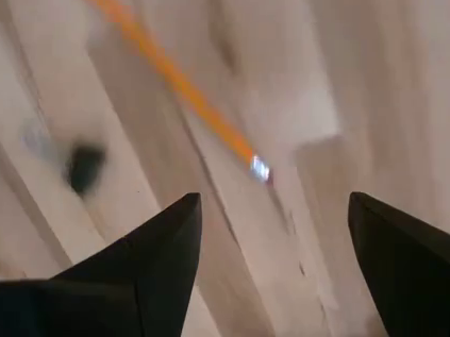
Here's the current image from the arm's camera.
Query: the black clip, width
(in m) Format: JSON
Result: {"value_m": 0.021}
Query: Need depth of the black clip from the camera. (in m) Format: JSON
Result: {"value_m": 0.227}
